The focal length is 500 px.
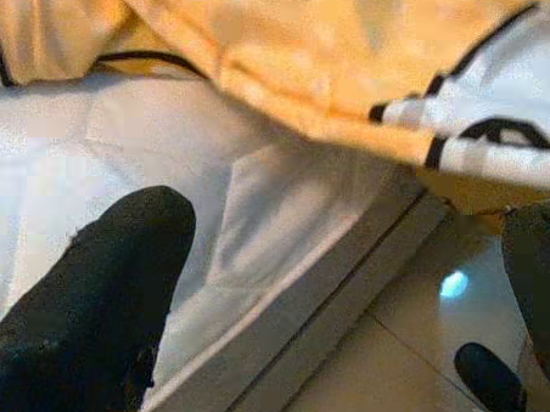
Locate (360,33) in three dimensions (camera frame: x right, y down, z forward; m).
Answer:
(0.042, -0.085, 0.239)

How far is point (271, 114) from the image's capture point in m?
0.241

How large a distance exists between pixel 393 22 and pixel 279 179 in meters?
0.138

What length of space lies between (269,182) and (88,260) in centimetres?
27.1

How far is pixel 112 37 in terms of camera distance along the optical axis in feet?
0.979

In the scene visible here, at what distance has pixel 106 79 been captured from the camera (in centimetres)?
30.6

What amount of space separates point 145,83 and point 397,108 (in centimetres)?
16.8

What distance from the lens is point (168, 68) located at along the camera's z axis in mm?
306

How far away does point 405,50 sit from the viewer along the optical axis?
0.788 feet

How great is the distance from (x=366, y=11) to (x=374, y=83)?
0.135 ft

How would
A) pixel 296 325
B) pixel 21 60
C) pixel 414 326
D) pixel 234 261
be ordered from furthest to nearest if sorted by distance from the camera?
pixel 414 326 > pixel 296 325 > pixel 234 261 > pixel 21 60

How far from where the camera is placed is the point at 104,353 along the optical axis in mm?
69

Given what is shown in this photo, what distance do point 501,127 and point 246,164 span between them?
0.587 ft

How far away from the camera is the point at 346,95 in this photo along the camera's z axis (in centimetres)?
22.7

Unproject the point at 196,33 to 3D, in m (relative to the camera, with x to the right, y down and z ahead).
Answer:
(-0.040, -0.087, 0.250)

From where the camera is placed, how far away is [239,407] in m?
0.545

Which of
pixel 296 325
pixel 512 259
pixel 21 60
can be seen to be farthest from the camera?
pixel 296 325

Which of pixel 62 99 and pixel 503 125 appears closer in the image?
pixel 503 125

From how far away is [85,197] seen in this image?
0.961 ft

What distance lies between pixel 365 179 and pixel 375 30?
154mm

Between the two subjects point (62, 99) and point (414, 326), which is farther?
point (414, 326)

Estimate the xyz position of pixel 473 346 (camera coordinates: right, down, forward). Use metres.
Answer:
(0.312, 0.221, 0.778)
